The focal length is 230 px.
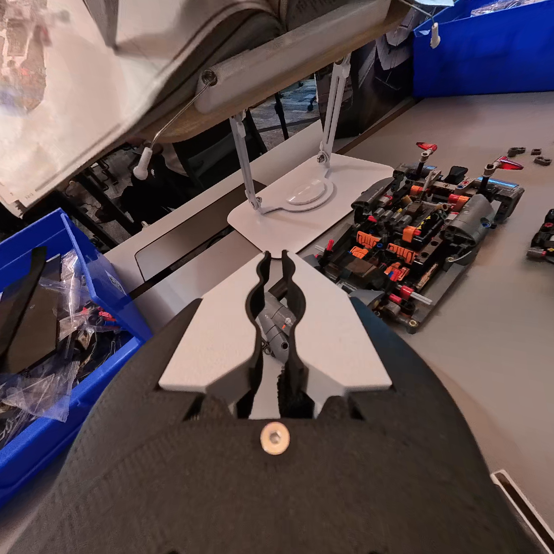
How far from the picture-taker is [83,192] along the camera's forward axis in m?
2.840

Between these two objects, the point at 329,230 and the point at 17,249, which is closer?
the point at 329,230

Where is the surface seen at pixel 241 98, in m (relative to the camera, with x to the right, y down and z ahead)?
(-0.031, -0.154, 0.201)

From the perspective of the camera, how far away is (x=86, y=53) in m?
0.173

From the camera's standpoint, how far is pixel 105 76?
0.175 metres

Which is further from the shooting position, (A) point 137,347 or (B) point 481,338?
(A) point 137,347

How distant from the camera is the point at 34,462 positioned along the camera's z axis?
0.602 feet

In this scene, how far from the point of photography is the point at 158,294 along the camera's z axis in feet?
1.037

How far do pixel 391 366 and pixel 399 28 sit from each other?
56.2cm

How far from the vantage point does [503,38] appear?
339mm

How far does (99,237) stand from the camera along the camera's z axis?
5.389ft

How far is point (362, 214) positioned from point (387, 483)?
0.858ft

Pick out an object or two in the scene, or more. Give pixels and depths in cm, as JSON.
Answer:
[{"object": "small sub-assembly", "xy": [542, 243], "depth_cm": 19.0}, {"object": "partly built lego car", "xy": [419, 237], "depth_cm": 19.7}]

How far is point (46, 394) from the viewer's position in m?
0.190

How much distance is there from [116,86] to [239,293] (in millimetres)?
200

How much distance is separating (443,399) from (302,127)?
300.4 centimetres

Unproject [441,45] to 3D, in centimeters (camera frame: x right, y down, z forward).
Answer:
(27.4, -38.5, 38.7)

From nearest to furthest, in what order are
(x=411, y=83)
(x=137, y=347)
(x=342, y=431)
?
(x=342, y=431), (x=137, y=347), (x=411, y=83)
